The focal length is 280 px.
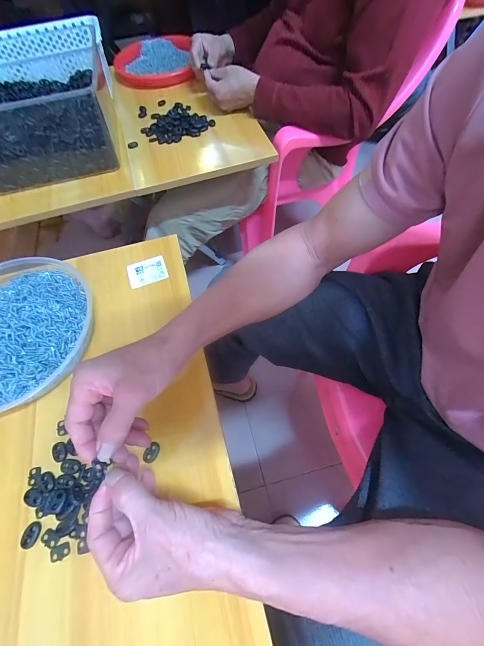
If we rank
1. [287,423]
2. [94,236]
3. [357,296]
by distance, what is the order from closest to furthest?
[357,296], [287,423], [94,236]

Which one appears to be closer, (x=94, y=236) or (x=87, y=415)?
(x=87, y=415)

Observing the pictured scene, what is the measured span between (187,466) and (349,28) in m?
0.777

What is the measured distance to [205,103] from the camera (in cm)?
69.7

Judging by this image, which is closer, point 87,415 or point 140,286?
point 87,415

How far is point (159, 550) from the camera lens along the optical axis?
0.667 ft

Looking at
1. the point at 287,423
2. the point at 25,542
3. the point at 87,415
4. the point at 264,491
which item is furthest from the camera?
the point at 287,423

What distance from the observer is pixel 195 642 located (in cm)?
24.9

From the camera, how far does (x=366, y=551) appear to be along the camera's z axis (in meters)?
0.228

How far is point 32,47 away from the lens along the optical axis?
67.7cm

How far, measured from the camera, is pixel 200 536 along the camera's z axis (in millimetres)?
207

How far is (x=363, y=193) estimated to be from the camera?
290mm

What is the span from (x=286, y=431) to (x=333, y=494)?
7.35 inches

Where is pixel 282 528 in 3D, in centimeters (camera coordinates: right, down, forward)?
(3.5, 17.8, 24.2)

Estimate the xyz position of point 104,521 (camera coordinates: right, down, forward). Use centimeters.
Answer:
(-11.5, 16.5, 23.3)

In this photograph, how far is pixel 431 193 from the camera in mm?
260

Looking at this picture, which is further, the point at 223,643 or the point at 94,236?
the point at 94,236

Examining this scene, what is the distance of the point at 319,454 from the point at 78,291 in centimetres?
70.1

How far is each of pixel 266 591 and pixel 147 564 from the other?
8.8cm

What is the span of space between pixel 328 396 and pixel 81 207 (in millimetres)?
599

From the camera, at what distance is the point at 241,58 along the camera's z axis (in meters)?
0.790

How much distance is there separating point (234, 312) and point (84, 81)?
1.970ft

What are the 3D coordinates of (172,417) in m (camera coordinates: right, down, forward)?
(-0.087, 0.118, 0.349)
